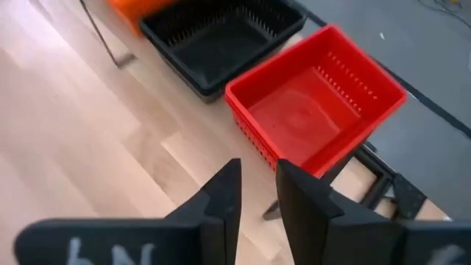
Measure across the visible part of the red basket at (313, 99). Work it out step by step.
True size ~ 11.7 cm
Opposite edges: (276, 55), (353, 147)
Size in the image = sqrt((353 - 276)**2 + (147 - 55)**2) = 120 px
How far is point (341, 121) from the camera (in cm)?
29.3
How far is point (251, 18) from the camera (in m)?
0.33
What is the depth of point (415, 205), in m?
0.42
